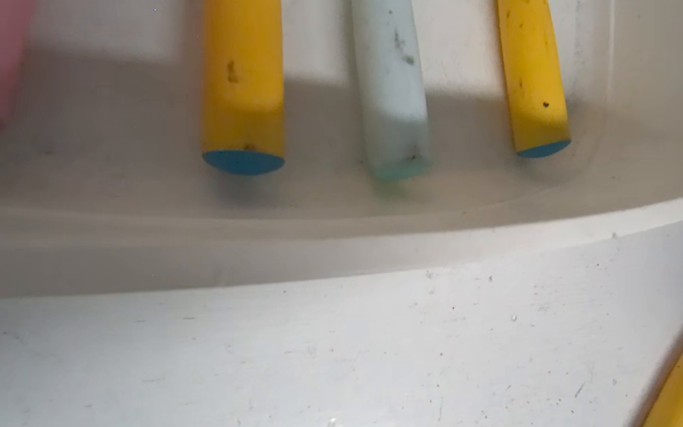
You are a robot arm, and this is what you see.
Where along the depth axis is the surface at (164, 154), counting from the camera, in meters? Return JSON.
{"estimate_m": 0.164}
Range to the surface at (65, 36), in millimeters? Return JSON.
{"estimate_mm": 157}
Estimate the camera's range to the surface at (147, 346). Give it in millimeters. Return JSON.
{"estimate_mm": 160}
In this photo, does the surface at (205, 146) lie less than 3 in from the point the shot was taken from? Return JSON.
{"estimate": false}
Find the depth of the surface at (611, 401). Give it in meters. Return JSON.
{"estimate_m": 0.254}
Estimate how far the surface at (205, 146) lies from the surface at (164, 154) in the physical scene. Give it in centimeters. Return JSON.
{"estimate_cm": 1.8}
